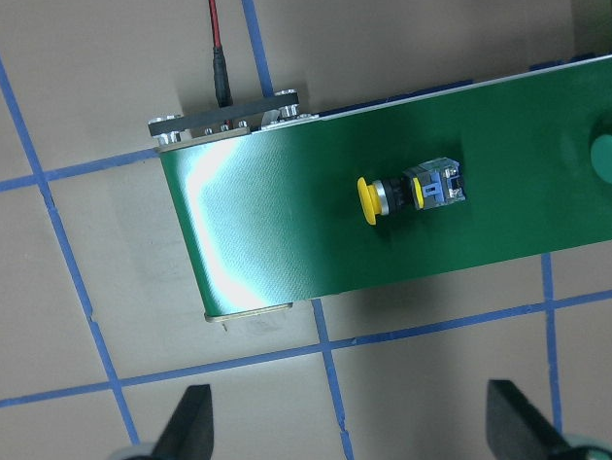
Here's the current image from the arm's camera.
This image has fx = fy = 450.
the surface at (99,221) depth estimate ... 46 cm
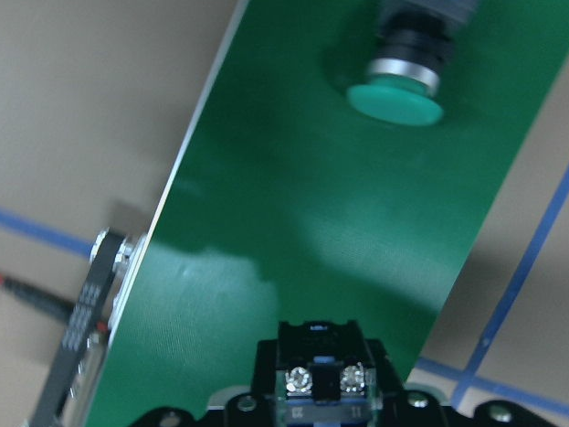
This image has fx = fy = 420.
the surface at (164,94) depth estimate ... 25 cm
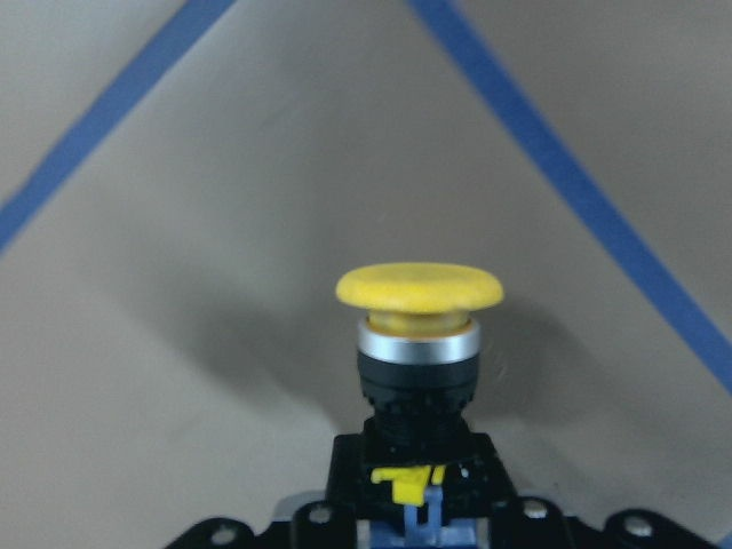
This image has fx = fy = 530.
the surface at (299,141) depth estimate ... 17 cm
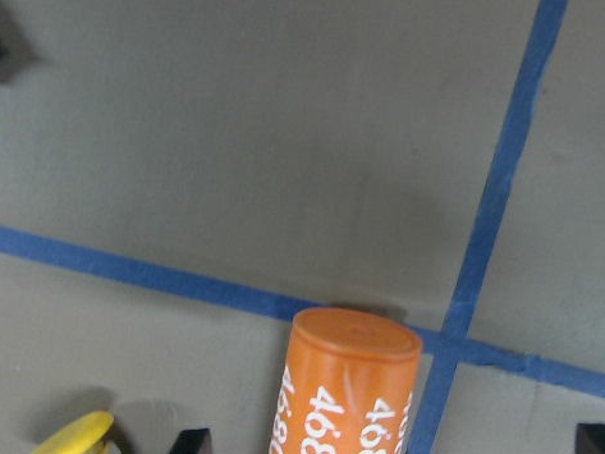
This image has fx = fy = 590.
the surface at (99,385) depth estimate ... 21 cm
